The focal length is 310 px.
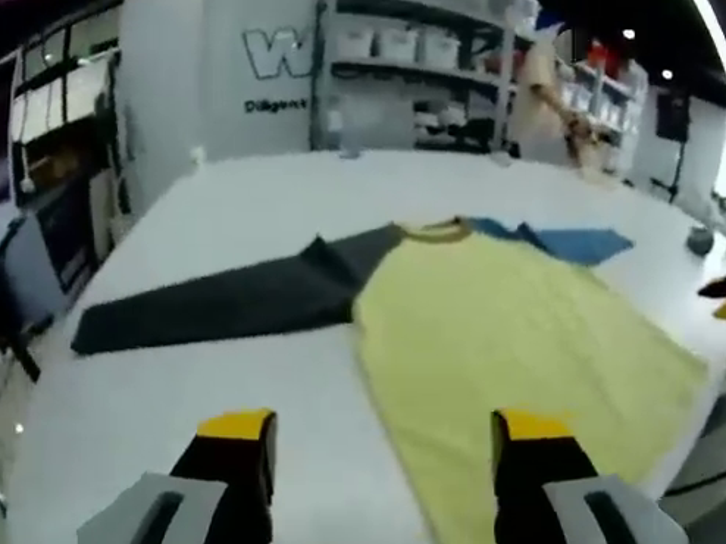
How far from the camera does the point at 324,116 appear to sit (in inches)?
81.90

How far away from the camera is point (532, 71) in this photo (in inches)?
48.37

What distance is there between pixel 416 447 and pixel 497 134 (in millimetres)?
2810

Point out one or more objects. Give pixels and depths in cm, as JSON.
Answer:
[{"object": "white round table", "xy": [200, 410], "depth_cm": 19.1}]

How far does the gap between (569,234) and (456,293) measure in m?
0.353

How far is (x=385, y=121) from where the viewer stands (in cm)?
183.8

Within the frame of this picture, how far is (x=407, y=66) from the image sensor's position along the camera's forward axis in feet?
6.334

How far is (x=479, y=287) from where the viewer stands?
33.5 centimetres

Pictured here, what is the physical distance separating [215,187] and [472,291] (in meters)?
0.632

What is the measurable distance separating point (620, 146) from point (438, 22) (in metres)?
2.933

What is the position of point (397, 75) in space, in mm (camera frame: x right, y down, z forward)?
(292, -1818, 2477)

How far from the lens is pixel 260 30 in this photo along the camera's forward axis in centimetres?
193.1

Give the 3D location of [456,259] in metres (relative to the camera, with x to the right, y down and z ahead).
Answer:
(0.120, -0.016, 0.391)

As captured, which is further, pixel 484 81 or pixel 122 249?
pixel 484 81

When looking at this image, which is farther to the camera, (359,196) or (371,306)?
(359,196)

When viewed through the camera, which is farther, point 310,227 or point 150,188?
point 150,188

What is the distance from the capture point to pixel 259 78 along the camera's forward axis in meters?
2.168

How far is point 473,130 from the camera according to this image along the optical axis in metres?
2.492
